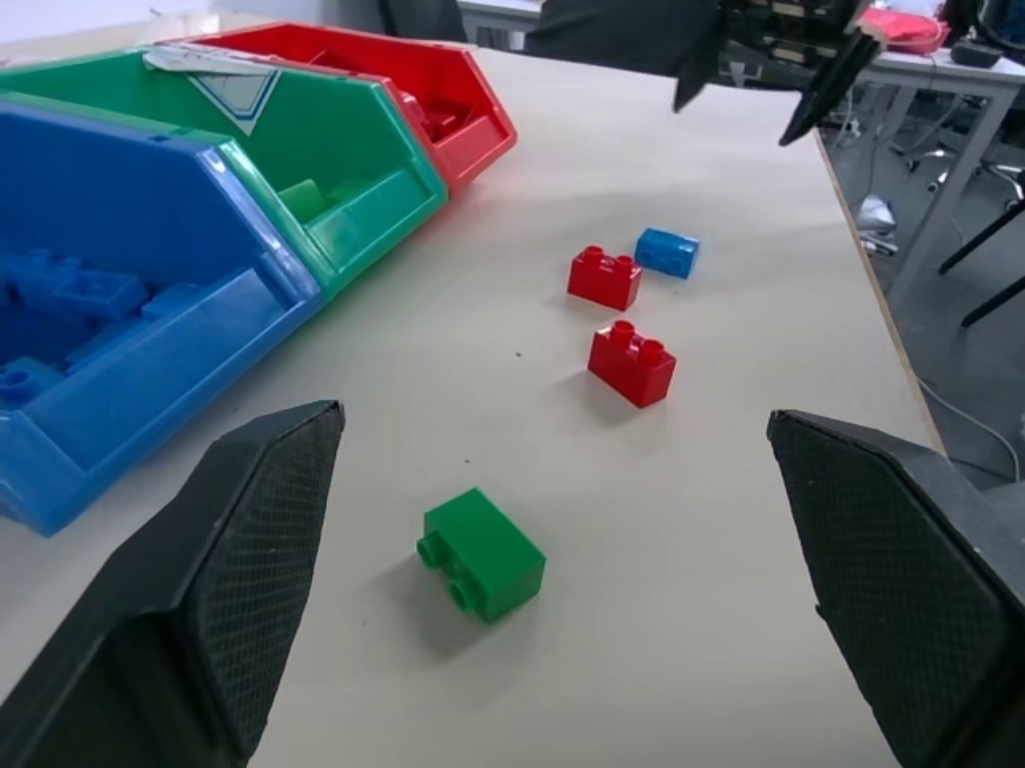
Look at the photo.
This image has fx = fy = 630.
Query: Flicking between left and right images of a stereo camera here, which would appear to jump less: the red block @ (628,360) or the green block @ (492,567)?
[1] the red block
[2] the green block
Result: 1
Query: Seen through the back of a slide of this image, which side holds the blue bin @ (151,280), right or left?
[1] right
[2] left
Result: 1
